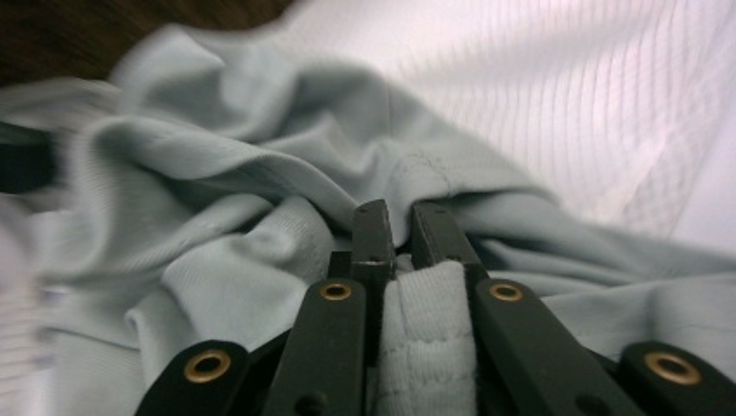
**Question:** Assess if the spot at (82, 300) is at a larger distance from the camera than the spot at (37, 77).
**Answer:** nope

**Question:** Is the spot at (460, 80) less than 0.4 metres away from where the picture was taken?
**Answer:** yep

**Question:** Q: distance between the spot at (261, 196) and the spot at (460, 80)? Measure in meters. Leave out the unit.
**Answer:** 0.139

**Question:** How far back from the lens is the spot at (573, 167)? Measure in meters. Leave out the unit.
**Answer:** 0.167

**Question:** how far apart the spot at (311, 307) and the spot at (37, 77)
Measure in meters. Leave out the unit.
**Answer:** 0.203

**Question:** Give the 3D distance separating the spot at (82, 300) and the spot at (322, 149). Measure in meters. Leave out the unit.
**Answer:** 0.087

